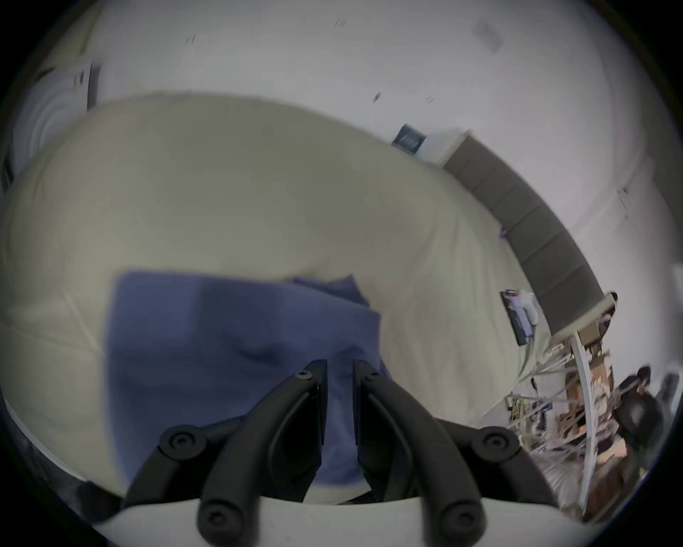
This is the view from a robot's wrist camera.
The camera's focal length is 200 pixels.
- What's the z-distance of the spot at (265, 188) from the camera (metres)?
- 0.271 m
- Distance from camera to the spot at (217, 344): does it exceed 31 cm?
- no
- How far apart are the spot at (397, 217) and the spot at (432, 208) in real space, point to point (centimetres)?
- 21.3 cm
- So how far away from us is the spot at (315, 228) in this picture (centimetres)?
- 26.9 cm
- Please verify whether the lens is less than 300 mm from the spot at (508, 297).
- no
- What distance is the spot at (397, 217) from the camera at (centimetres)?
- 39.0 cm
